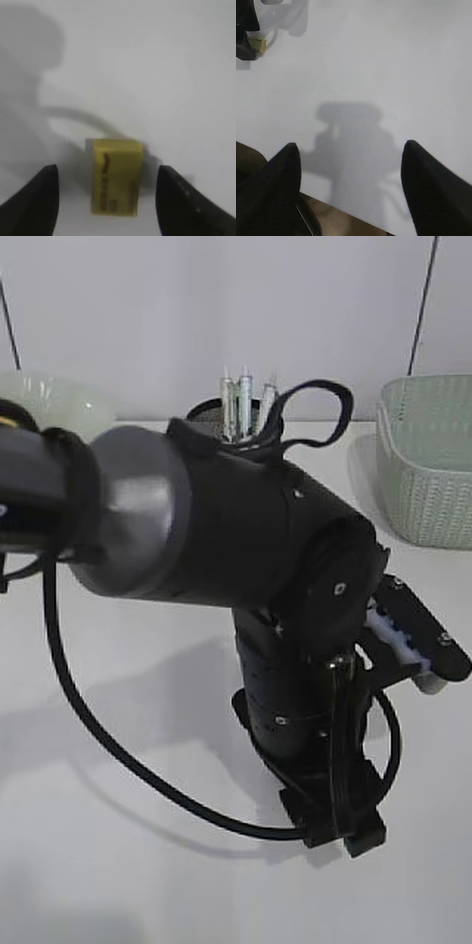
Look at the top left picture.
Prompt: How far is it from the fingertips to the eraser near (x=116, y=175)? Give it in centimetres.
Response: 1.4 cm.

